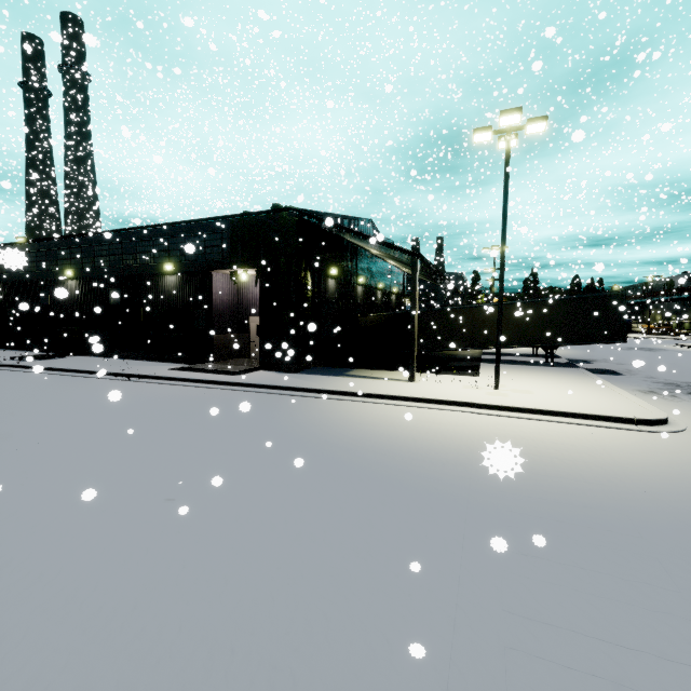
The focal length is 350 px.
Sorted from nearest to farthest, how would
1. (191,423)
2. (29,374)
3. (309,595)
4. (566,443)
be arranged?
(309,595), (566,443), (191,423), (29,374)

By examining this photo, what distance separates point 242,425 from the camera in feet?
31.6

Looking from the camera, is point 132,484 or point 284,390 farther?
point 284,390

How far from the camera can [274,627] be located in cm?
340

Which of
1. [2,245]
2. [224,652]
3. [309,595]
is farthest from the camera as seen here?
[2,245]

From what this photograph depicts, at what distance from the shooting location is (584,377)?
54.5ft

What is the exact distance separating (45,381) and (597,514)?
2030 cm

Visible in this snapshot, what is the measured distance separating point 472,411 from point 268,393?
7563 millimetres

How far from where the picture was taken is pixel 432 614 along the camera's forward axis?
3561 millimetres

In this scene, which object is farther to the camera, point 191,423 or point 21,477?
point 191,423

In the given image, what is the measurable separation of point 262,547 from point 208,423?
5.92 m

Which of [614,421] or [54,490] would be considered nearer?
[54,490]

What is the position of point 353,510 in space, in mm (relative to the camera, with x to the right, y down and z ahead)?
(128, 2610, 5477)

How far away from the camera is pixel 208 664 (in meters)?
3.03

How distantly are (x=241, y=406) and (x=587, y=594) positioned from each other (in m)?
4.97

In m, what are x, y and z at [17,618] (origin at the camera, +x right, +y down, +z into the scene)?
(-3.30, 2.75, 3.48)

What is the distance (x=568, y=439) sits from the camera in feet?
28.8

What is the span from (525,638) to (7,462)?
9.51 meters

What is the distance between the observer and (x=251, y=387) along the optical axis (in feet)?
47.0

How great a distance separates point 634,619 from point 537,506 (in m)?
2.12

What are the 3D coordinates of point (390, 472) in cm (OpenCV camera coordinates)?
(89, 251, 683)

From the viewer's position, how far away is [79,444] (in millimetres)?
8164

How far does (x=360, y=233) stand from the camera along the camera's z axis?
49.7 ft
